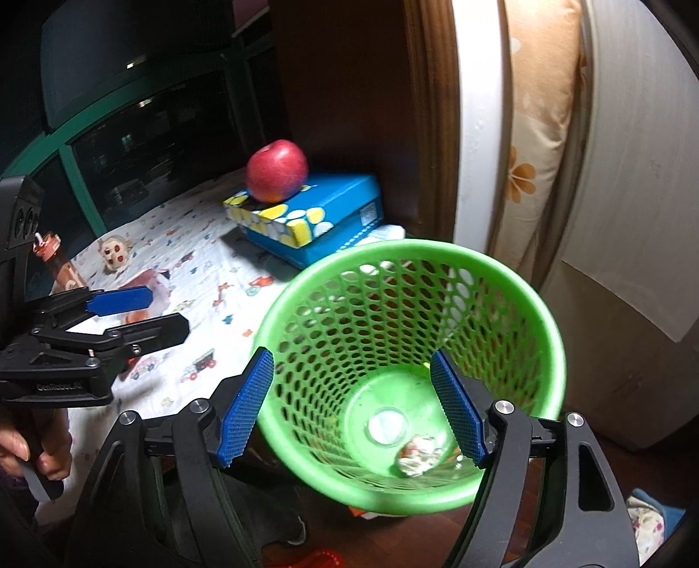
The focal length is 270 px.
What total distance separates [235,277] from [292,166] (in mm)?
191

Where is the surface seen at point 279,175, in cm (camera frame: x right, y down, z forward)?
(-9.3, -13.7, 32.1)

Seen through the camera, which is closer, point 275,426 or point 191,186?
point 275,426

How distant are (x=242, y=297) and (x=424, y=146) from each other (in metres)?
0.312

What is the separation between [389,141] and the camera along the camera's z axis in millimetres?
322

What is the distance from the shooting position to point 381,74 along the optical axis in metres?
0.259

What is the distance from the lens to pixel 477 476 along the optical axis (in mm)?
127

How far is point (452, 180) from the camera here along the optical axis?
34.9 cm

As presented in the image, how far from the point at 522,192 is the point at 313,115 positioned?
0.455 meters

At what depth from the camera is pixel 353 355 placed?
0.386 meters

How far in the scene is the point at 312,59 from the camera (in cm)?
31.1

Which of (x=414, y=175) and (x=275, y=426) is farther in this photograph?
(x=414, y=175)

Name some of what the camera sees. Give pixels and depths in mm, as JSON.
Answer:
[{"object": "crumpled white wad", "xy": [417, 450], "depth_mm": 299}]

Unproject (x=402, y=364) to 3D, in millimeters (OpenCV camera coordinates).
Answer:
(84, 136, 425)

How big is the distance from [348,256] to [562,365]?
0.795 ft

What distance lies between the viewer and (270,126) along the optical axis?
767 mm

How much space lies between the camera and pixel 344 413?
386mm

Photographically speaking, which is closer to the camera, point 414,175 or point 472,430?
point 472,430
